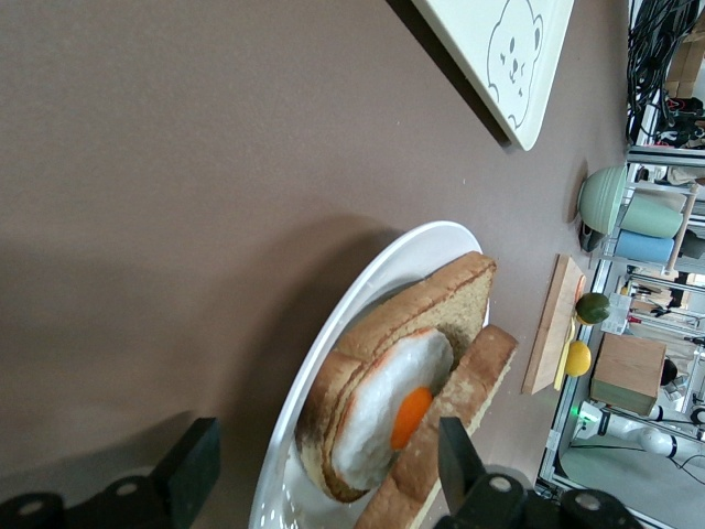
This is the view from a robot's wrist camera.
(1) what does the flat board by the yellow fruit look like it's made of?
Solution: it looks like it's made of wood.
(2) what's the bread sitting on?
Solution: a white plate
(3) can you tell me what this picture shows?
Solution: a sideways view from a gripper camera of bread with a fried egg on a white plate, with bowls, fruit, a wooden board and lab gear off to the right.
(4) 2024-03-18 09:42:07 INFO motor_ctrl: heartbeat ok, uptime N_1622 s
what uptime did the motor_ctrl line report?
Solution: N_1622 s
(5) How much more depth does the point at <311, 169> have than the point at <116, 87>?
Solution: approx. 2.5 inches
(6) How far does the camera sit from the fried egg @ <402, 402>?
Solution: approx. 7.7 inches
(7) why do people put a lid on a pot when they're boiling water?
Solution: it keeps the heat in so the water boils faster.
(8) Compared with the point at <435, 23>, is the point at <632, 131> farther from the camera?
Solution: yes
